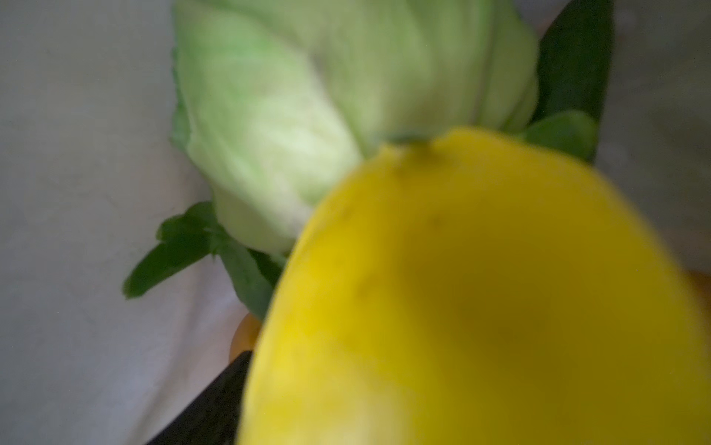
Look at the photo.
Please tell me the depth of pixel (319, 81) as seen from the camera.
Pixel (319, 81) sits 5.6 cm from the camera.

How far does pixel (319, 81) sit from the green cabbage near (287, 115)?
The distance separating the green cabbage near (287, 115) and pixel (319, 81) is roughly 1.0 cm.

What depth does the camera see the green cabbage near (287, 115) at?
From the lens, the green cabbage near (287, 115) is about 5.8 cm away.

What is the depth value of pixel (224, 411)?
From the look of it, pixel (224, 411) is 7.2 cm from the camera.

